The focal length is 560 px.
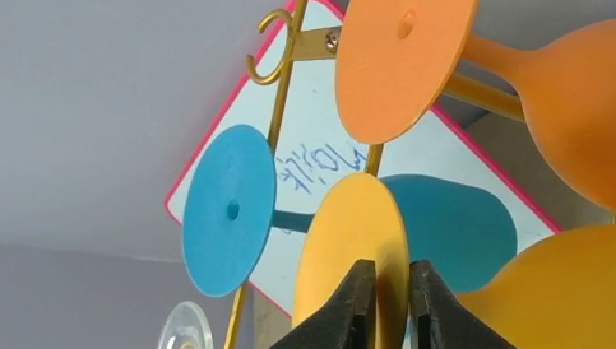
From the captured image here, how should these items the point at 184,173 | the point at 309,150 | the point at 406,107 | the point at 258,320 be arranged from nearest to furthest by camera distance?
the point at 406,107 < the point at 309,150 < the point at 184,173 < the point at 258,320

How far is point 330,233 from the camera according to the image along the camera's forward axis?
16.9 centimetres

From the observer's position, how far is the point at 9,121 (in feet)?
1.988

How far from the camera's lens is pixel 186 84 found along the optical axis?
54.9 cm

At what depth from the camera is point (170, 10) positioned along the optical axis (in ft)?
1.501

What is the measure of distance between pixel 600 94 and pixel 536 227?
289 mm

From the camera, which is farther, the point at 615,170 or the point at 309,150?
the point at 309,150

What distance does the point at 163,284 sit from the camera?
105.5cm

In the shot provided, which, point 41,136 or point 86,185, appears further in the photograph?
point 86,185

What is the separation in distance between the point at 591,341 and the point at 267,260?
55.6 centimetres

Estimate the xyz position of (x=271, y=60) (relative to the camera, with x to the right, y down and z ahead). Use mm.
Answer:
(-29, -94, 479)

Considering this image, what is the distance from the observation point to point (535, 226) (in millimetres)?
433

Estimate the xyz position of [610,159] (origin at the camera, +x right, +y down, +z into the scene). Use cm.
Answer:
(10.0, -0.5, 17.0)

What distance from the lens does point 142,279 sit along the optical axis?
40.96 inches

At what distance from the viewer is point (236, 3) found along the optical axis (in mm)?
449

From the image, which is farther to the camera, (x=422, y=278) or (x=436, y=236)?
(x=436, y=236)

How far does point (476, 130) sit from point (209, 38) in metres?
0.299

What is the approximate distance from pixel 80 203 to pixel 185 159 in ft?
0.670

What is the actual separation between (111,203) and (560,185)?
595mm

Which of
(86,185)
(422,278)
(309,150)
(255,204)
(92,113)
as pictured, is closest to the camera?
(422,278)

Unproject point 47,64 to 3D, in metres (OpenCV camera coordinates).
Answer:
(-0.218, -0.093, 0.518)

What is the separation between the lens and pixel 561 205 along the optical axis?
0.480 metres

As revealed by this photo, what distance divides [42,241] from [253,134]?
816 mm
